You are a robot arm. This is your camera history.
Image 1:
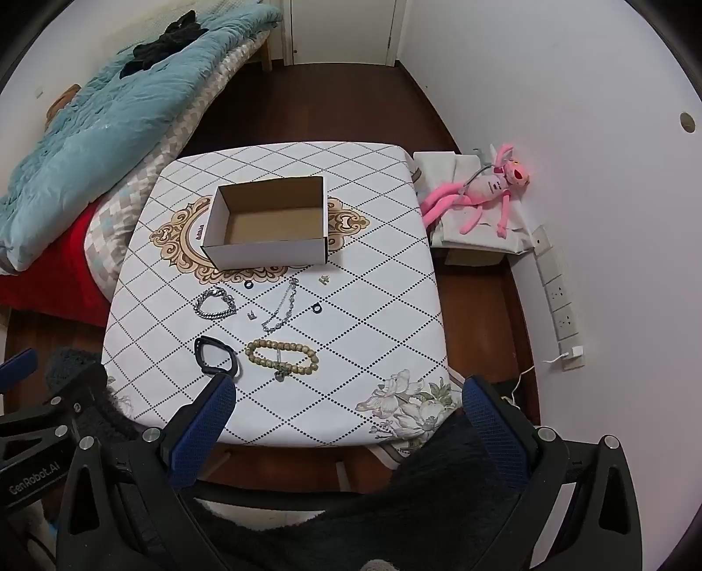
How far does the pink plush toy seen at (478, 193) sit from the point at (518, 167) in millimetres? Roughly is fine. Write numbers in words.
One hundred seventy-four millimetres.
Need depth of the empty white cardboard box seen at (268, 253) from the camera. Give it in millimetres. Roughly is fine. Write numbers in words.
Three hundred sixty-seven millimetres.
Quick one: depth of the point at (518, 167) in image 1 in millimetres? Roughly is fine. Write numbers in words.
Six hundred fifty-four millimetres.
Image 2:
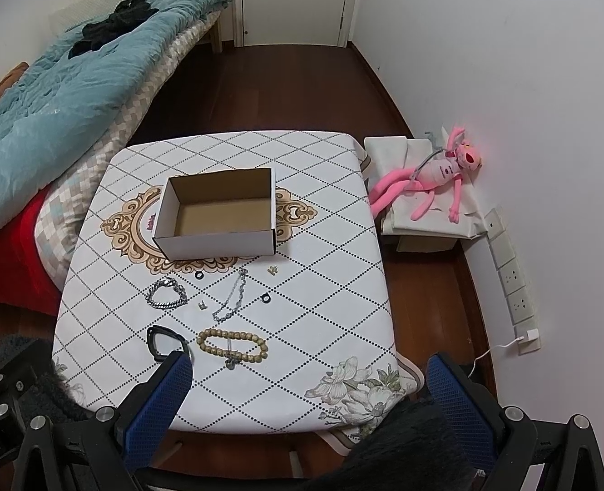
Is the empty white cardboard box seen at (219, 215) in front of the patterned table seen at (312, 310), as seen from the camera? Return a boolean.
False
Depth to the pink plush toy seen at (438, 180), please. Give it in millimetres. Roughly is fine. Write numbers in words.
Eight hundred thirty-seven millimetres.
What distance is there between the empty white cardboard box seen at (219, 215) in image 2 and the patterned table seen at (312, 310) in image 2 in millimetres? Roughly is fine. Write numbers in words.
Two hundred twenty-seven millimetres.
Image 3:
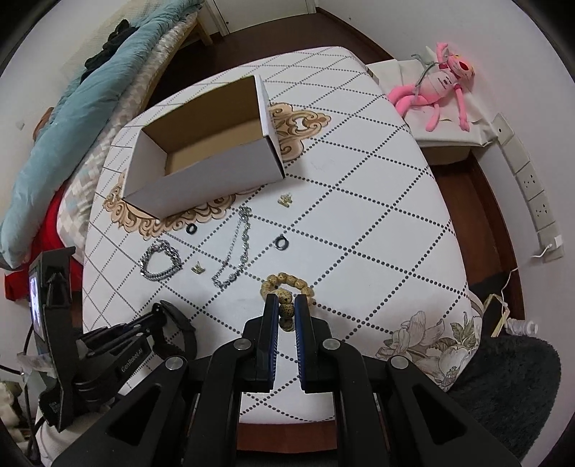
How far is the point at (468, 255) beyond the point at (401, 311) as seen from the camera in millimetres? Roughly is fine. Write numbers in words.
Three hundred sixty-eight millimetres.
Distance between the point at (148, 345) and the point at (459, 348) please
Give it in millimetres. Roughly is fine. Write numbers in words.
Two hundred ninety-seven millimetres.
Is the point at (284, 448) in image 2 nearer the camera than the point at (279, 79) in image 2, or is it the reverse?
The point at (284, 448) in image 2.
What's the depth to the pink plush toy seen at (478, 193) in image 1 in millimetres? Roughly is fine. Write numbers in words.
Seven hundred eighty-four millimetres.
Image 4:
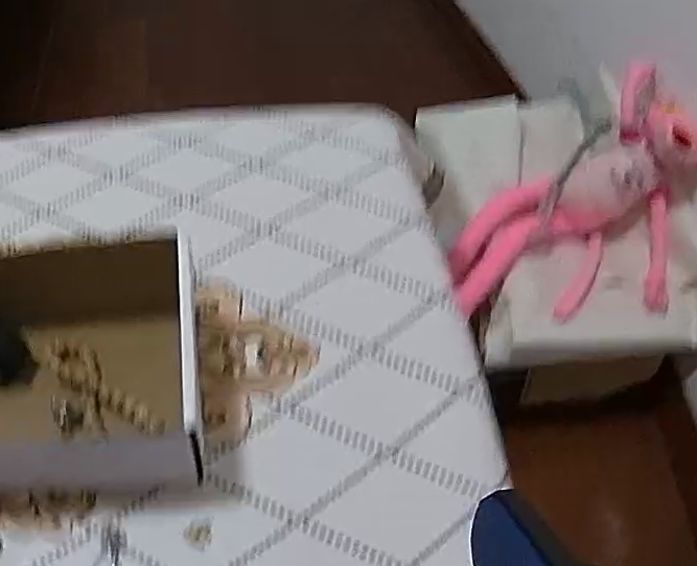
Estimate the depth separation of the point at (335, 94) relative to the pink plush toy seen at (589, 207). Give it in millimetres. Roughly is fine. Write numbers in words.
Four hundred ninety-six millimetres.
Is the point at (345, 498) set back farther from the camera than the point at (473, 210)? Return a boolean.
False
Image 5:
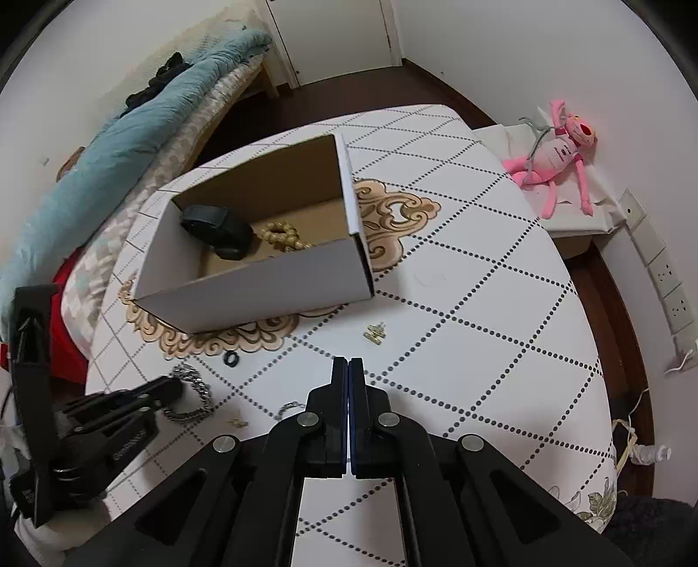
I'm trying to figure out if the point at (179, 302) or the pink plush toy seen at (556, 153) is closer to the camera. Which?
The point at (179, 302).
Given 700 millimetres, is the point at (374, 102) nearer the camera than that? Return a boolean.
False
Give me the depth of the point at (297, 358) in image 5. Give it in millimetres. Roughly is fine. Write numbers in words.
One hundred eighty-nine millimetres.
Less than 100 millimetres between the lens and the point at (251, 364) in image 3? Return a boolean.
True
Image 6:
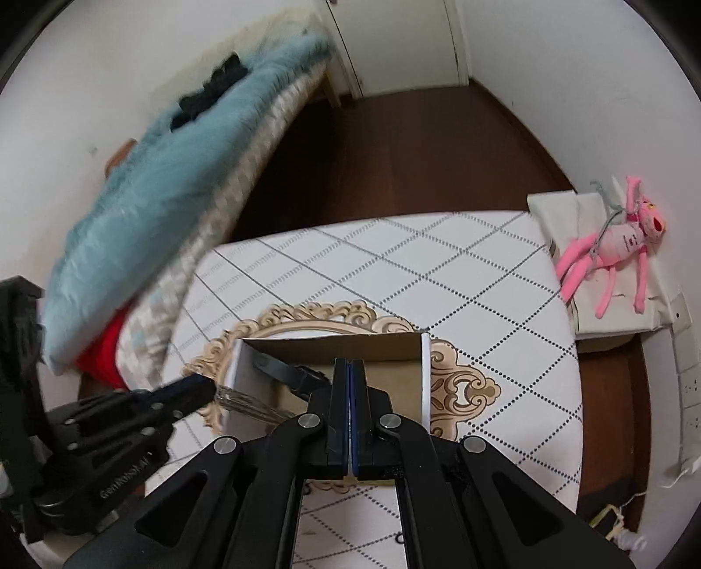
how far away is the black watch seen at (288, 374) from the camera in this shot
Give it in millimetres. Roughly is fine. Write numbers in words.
Two hundred forty-four millimetres.
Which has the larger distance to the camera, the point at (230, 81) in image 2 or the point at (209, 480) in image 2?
The point at (230, 81) in image 2.
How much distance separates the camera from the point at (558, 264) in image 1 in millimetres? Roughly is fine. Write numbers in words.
Six hundred fourteen millimetres.
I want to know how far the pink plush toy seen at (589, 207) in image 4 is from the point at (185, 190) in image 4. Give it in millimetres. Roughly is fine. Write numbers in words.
Five hundred seventy-one millimetres.
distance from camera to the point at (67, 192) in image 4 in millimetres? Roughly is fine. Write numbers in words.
Four hundred fifty-one millimetres.
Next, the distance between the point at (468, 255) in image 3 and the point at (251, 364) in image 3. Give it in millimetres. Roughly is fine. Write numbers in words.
Seven hundred seventy-four millimetres.
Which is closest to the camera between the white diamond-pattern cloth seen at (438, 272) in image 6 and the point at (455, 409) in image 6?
The point at (455, 409) in image 6.
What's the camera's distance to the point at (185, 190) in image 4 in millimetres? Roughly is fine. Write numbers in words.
Four hundred sixty-three millimetres.
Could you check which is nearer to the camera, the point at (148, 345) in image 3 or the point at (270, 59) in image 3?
The point at (148, 345) in image 3.
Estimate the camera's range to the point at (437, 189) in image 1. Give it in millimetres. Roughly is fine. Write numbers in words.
Seven hundred ninety-six millimetres.
